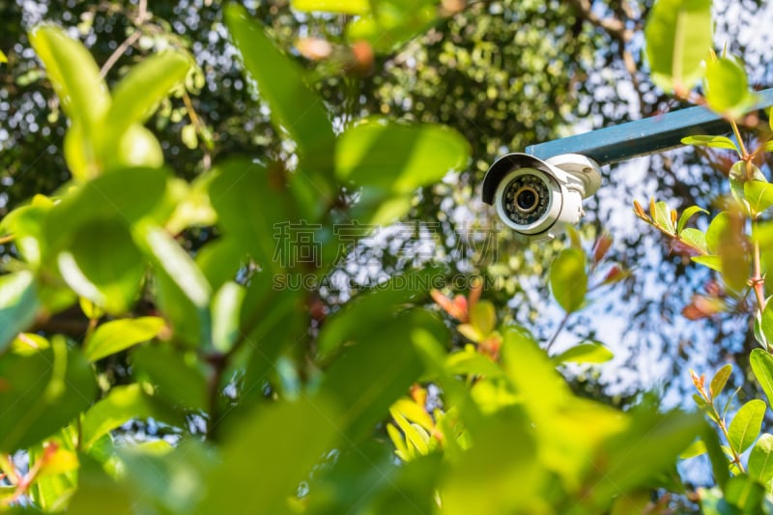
1. From where the camera is, is the security camera at (540, 191) the more distant one compared to the sunlit leaf at (72, 75)? (Y/N)
Y
2. Is it the case that the camera lens at (527, 199) lies farther from the camera than point (292, 123)? (Y/N)
Y
3. Any idea how far the green leaf at (398, 155) is from the sunlit leaf at (72, 75)? Give it in meters. Reply in plain English.
It's about 0.143 m.
4. Tell me the distance between the camera lens at (527, 199) and point (292, 123). Give it in meters. Reply in plain English.
Approximately 0.763 m.
